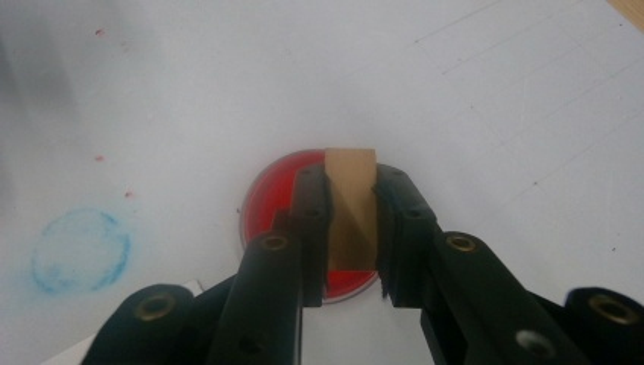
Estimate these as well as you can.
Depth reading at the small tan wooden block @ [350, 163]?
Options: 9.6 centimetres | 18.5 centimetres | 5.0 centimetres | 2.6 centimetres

9.6 centimetres

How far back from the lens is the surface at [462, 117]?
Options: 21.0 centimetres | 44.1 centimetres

21.0 centimetres

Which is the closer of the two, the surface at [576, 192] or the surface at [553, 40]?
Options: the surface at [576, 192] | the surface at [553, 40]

the surface at [576, 192]

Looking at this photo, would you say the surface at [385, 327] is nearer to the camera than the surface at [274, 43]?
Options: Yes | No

Yes

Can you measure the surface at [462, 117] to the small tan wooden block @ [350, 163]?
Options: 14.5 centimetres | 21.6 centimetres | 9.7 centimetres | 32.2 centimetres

14.5 centimetres

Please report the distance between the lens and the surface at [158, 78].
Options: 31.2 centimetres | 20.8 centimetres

20.8 centimetres

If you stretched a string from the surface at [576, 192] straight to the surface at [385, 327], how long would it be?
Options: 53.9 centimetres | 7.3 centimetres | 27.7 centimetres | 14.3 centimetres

14.3 centimetres

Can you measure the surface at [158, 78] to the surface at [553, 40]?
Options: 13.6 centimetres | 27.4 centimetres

27.4 centimetres

